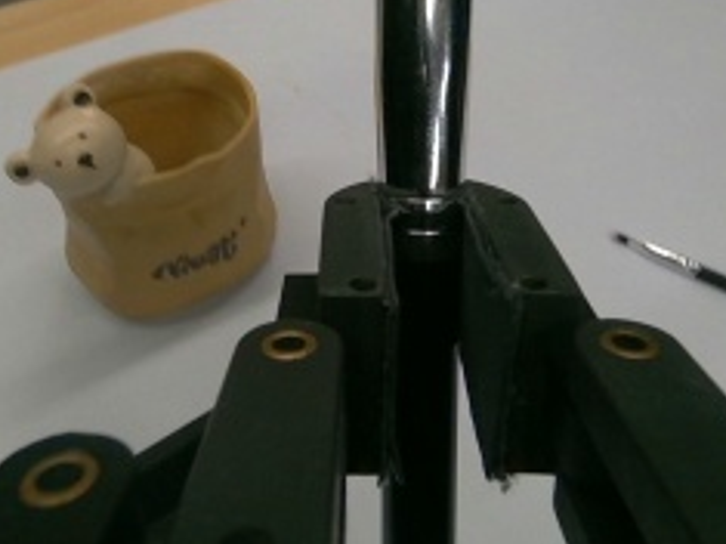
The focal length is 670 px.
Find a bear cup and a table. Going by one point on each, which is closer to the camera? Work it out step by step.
Bear cup: at (159, 193), depth ≈ 22.3 cm
Table: at (702, 29), depth ≈ 39.7 cm
Depths: 22.3 < 39.7
Closer to the camera: bear cup
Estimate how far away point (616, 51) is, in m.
0.39
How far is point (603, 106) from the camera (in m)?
0.35
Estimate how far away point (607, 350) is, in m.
0.07
